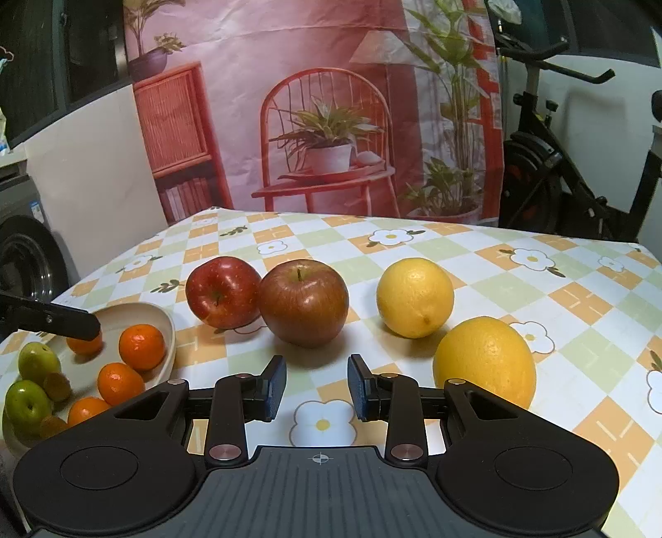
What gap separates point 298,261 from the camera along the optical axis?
0.736ft

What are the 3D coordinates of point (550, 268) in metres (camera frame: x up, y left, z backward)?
(0.022, -0.251, -0.263)

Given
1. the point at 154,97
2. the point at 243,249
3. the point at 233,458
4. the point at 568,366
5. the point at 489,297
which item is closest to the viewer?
the point at 233,458

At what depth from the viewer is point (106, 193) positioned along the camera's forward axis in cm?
97.8

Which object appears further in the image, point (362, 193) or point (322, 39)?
point (362, 193)

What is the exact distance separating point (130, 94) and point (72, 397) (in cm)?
114.7

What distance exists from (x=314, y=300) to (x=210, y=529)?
0.546 feet

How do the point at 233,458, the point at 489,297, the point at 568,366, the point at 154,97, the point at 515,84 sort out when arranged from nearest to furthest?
the point at 233,458
the point at 568,366
the point at 489,297
the point at 154,97
the point at 515,84

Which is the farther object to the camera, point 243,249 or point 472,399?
point 243,249

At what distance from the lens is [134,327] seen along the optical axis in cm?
21.2

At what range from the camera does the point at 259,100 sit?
734 mm

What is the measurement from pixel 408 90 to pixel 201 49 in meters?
0.635

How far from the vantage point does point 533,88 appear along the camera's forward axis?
30.09 inches

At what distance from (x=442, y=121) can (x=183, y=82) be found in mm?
823

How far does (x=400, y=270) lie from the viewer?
0.207m

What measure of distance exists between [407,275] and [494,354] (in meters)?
0.088

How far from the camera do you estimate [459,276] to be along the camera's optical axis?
0.279 meters

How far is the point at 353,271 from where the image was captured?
317mm

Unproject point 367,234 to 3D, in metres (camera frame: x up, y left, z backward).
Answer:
(0.072, -0.066, -0.399)

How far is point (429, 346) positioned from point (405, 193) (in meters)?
0.883

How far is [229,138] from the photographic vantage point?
76.6 centimetres

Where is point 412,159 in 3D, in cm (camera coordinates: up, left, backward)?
(43.0, -31.4, -92.6)

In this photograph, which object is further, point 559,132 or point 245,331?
point 559,132
